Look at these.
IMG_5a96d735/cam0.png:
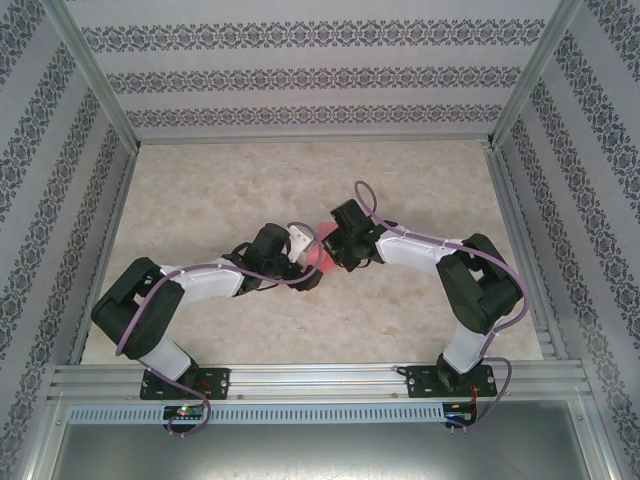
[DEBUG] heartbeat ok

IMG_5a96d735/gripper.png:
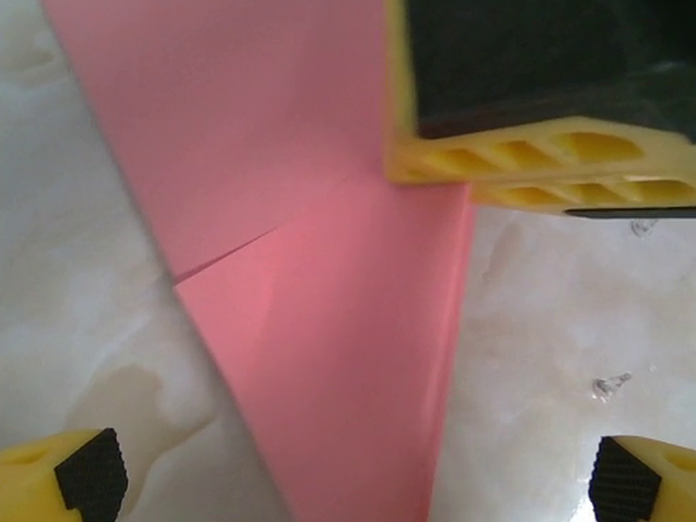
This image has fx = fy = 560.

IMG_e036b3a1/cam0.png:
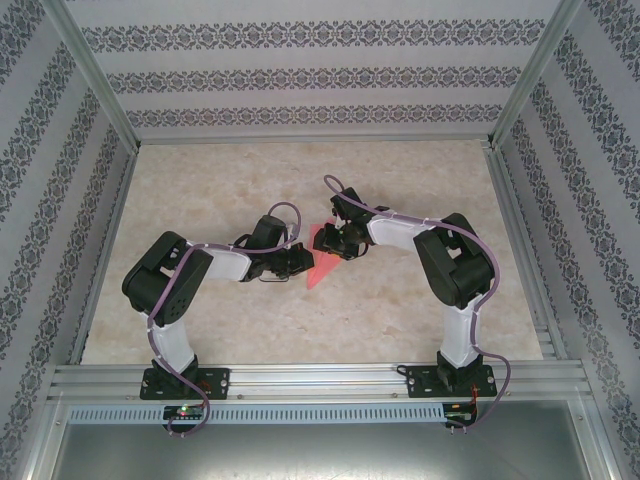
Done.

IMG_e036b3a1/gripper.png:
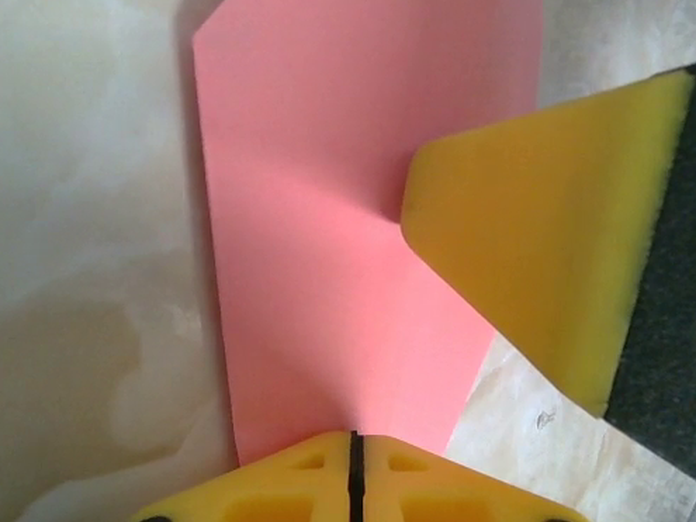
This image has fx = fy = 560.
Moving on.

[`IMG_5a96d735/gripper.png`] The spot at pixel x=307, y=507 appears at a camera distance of 129 mm.
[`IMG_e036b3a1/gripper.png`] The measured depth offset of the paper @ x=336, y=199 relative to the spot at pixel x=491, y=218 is 23 mm.
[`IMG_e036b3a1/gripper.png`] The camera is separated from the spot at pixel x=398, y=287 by 112 mm.
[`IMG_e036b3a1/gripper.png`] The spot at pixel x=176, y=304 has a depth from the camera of 77 mm.
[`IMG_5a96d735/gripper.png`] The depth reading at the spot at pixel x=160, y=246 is 144 mm.
